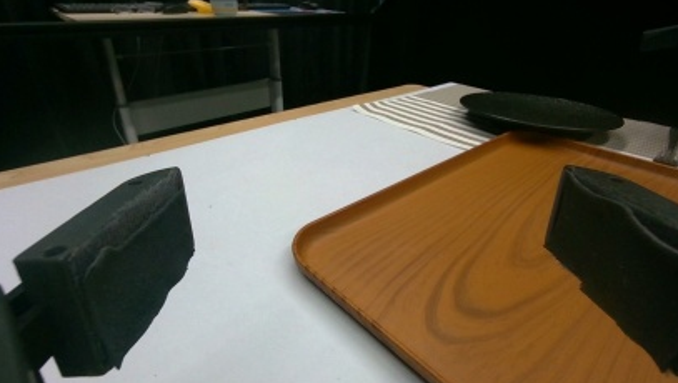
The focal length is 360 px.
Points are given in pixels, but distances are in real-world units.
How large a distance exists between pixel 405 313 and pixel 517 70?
2.781ft

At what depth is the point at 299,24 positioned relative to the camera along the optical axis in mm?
1336

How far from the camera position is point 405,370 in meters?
0.178

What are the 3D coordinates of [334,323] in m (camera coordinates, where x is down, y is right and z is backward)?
(0.074, -0.003, -0.203)

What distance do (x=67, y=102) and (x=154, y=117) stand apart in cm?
30.8

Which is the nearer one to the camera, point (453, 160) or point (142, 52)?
point (453, 160)

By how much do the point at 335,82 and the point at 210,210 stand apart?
1.853 meters

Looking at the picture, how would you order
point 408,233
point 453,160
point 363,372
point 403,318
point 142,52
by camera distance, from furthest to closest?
point 142,52, point 453,160, point 408,233, point 403,318, point 363,372

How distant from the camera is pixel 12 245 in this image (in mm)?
256

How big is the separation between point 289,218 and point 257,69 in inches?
72.53

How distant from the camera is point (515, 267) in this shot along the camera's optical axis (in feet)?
0.807

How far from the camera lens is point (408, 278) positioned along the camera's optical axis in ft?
0.766

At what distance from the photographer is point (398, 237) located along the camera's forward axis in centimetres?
27.3

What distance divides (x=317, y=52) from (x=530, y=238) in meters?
1.837

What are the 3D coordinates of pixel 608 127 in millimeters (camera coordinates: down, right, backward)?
(-82, 345, -454)

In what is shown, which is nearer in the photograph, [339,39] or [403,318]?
[403,318]

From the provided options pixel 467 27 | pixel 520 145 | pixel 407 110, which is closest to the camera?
pixel 520 145

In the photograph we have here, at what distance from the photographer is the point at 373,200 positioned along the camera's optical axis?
1.002ft

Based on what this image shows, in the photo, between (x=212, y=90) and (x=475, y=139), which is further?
(x=212, y=90)

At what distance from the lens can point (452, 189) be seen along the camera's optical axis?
34.3 centimetres

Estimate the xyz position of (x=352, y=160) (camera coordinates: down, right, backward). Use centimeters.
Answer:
(-3.4, 1.5, -40.2)

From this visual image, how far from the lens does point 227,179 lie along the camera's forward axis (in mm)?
357

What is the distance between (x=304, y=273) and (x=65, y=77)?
162.6 centimetres
